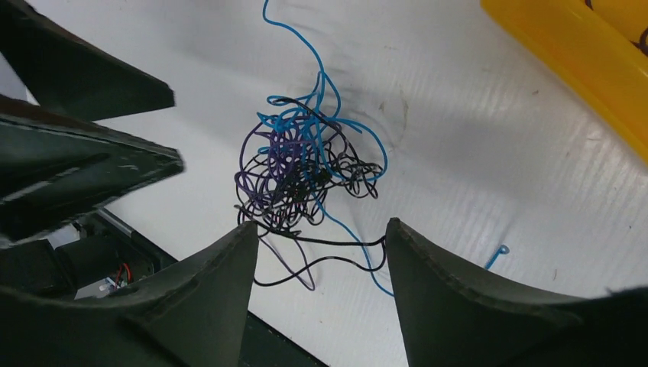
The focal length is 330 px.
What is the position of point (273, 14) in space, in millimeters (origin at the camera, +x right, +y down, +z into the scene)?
(-35, -124, 247)

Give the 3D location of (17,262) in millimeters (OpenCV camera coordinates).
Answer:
(-362, 98, 394)

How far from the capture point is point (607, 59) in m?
0.123

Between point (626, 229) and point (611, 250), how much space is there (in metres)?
0.013

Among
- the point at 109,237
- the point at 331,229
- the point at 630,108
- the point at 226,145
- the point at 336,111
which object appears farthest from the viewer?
the point at 109,237

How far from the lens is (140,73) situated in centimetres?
21.4

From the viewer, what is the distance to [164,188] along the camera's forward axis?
1.232ft

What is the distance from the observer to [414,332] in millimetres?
104

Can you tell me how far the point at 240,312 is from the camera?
4.63 inches

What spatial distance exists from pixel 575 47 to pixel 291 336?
1.001 feet

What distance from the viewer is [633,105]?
125 mm

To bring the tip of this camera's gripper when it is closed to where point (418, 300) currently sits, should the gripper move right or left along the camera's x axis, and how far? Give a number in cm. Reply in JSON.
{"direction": "right", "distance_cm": 3.1}

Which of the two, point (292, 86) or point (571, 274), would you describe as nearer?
point (571, 274)

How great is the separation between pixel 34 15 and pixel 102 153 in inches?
4.01

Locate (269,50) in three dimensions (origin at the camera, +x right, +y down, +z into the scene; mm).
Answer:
(-39, -102, 256)

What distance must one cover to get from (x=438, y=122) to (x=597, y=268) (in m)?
0.117

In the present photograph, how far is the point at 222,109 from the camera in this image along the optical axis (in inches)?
11.71

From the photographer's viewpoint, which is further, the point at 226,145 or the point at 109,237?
the point at 109,237

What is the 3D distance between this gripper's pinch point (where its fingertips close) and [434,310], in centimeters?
7.3

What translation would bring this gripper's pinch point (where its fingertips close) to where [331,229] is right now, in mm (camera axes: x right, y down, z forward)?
(10, 21, 114)

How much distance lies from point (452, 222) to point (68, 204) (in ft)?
0.697

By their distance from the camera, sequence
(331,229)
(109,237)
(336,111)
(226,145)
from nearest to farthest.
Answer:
1. (336,111)
2. (331,229)
3. (226,145)
4. (109,237)

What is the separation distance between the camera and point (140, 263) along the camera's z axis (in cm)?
43.7

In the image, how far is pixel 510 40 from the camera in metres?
0.173

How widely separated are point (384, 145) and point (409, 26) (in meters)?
0.074

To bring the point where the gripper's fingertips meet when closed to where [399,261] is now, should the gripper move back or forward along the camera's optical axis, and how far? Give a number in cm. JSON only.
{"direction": "back", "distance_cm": 2.5}
